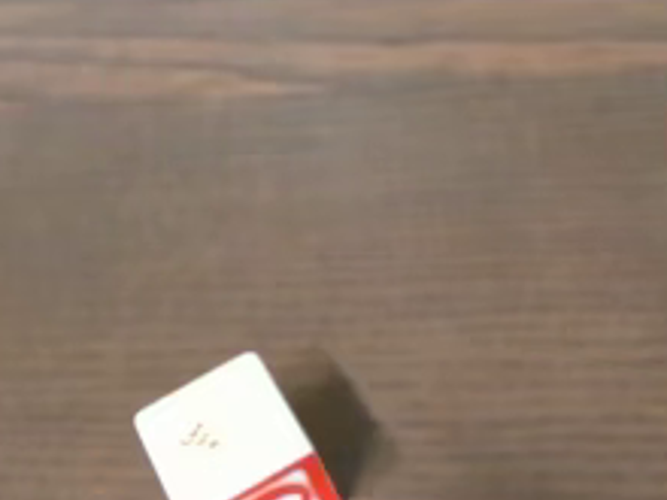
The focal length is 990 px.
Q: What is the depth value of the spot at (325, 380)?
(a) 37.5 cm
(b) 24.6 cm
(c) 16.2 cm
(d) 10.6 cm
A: (b) 24.6 cm
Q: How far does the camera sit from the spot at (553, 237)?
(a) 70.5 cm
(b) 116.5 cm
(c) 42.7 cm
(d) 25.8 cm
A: (d) 25.8 cm
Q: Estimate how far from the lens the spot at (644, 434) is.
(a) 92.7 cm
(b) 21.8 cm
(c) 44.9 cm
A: (b) 21.8 cm
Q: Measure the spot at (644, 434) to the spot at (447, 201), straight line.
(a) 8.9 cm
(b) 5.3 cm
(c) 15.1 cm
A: (a) 8.9 cm
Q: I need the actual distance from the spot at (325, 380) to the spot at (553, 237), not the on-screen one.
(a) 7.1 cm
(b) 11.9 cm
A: (a) 7.1 cm
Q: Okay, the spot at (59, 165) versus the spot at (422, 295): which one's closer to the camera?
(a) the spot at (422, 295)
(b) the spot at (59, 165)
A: (a) the spot at (422, 295)
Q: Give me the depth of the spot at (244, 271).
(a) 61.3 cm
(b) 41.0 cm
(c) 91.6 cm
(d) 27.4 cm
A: (d) 27.4 cm
